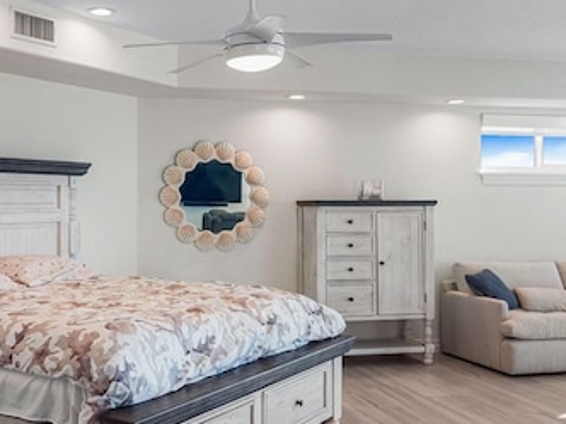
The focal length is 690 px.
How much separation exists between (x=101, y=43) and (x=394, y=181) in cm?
307

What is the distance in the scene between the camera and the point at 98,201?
5.40 metres

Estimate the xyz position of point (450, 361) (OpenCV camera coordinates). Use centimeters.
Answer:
(148, 134, 629)

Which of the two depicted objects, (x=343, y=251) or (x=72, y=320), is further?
(x=343, y=251)

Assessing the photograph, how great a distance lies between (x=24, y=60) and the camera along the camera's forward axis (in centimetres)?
438

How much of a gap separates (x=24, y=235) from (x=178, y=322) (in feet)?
7.25

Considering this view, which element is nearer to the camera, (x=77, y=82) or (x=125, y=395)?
(x=125, y=395)

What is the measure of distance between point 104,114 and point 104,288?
6.25 feet

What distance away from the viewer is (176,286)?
160 inches

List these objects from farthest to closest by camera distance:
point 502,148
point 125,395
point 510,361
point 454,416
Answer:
point 502,148 → point 510,361 → point 454,416 → point 125,395

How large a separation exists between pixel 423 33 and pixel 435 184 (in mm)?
1786

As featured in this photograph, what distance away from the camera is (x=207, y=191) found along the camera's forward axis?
237 inches

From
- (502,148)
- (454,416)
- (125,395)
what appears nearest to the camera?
(125,395)

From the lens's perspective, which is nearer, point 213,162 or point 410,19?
point 410,19

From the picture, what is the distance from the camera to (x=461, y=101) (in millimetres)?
6622

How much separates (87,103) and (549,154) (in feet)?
15.2

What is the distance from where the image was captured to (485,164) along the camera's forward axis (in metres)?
7.08

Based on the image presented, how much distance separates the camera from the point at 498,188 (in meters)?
7.04

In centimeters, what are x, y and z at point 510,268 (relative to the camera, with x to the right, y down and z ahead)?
(207, 53, 665)

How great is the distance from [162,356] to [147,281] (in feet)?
5.80

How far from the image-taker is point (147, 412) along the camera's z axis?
246cm

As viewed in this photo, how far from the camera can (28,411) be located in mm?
2654

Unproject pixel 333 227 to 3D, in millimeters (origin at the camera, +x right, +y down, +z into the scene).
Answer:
(414, 139, 6007)
